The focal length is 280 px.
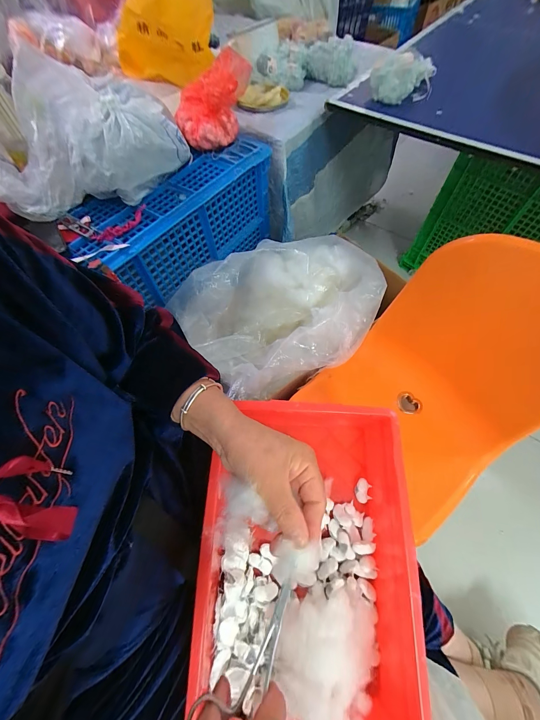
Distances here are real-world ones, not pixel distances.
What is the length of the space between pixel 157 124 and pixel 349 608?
2.448ft

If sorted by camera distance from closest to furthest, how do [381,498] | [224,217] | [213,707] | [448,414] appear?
[213,707], [381,498], [448,414], [224,217]

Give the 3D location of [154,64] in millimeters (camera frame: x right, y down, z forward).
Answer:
(-251, -640, 613)

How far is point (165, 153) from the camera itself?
48.8 cm

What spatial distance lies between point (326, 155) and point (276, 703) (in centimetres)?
108.7

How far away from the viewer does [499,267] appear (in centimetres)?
40.4

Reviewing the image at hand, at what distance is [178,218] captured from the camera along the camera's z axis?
527mm

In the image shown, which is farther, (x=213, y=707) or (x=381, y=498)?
(x=381, y=498)

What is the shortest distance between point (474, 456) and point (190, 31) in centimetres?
93.0

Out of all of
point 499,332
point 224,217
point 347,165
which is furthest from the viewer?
point 347,165

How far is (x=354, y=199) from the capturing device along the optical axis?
1265 millimetres

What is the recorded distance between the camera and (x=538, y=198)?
2.541 feet

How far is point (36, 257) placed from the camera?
0.774ft

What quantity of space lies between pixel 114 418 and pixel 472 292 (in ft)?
1.77

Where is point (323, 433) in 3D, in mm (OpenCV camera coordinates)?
(88, 121, 465)

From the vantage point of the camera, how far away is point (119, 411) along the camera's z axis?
30.8cm

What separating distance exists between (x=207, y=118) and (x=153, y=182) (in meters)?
0.17

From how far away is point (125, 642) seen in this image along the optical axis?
0.31 m

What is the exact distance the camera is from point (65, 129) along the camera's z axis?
0.44 metres

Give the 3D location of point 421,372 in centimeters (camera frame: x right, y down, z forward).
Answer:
(30.9, 2.5, 57.6)

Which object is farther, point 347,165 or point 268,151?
point 347,165

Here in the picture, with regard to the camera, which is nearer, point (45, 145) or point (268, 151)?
point (45, 145)

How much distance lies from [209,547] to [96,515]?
0.436ft
